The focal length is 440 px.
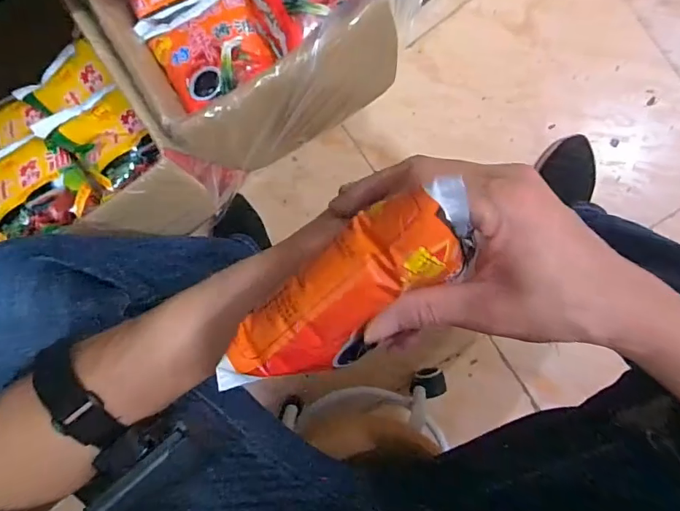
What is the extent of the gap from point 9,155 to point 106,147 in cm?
11.3

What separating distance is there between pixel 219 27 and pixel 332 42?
0.456 ft

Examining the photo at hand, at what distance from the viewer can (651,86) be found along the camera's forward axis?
0.763 m

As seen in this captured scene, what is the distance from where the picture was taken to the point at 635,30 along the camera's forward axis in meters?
0.751

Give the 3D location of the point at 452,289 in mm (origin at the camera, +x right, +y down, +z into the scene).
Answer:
(56, 17, 221)

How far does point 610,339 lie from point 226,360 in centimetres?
18.5

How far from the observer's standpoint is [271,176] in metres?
0.814

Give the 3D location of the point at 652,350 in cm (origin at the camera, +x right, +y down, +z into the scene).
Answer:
(15.2, 4.6, 21.6)

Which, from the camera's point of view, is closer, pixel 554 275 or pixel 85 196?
pixel 554 275

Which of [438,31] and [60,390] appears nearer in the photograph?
[60,390]

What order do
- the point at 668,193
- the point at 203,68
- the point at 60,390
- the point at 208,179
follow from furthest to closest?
the point at 668,193
the point at 208,179
the point at 203,68
the point at 60,390

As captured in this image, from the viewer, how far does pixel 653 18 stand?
760mm

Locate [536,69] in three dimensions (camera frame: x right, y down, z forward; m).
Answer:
(0.345, -0.326, 0.779)

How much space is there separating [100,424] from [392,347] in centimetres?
63.9

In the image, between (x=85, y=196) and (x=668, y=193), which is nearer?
(x=85, y=196)

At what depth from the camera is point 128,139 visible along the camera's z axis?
1.587 feet

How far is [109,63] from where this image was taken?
1.462 ft

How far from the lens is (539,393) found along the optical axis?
78.6 centimetres

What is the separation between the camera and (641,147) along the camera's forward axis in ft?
2.520

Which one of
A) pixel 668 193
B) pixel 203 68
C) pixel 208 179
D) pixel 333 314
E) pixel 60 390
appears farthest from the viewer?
pixel 668 193

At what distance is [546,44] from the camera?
77.9cm

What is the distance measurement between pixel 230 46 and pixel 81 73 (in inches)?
7.49

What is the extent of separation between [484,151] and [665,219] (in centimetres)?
33.6
